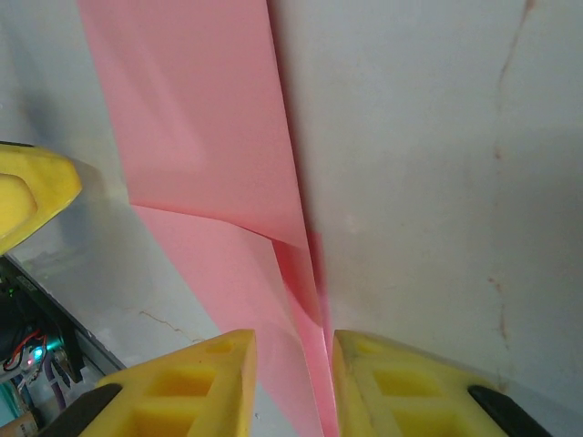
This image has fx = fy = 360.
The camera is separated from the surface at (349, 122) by 0.078 metres.
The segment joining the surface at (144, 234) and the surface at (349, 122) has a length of 0.117 metres.
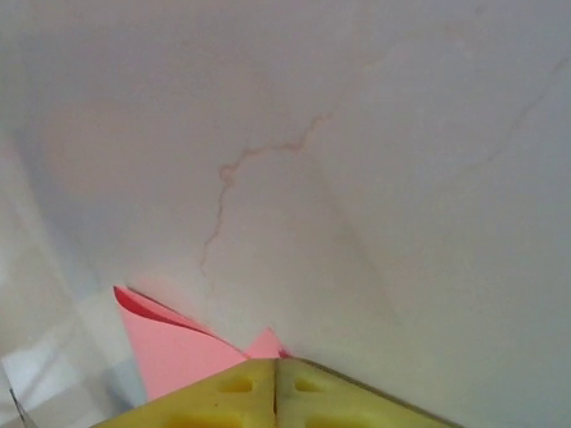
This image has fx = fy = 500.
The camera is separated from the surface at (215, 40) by 0.079 metres.
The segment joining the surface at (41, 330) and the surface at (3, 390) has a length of 0.510 metres.
